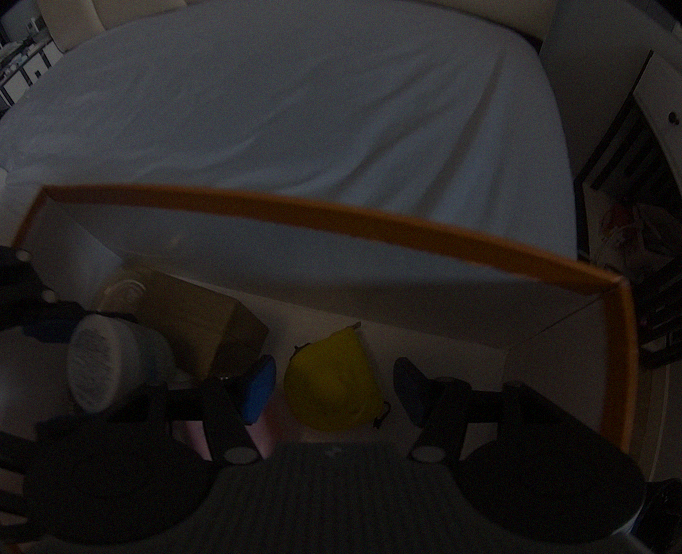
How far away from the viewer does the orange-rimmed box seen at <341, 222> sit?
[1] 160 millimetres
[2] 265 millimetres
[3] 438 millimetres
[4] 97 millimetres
4
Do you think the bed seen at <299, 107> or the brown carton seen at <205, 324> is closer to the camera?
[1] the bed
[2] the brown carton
2
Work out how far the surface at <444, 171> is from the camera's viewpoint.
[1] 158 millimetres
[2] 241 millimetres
2
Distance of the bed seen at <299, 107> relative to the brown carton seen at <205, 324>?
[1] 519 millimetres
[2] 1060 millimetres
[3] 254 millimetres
3
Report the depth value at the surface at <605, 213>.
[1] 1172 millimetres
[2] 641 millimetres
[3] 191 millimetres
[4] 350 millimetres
2
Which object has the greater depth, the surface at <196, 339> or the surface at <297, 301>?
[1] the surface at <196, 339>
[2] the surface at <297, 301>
2
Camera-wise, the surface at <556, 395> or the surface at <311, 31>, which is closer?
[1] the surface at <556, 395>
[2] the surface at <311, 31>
1
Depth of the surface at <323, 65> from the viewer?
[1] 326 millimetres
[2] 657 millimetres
1
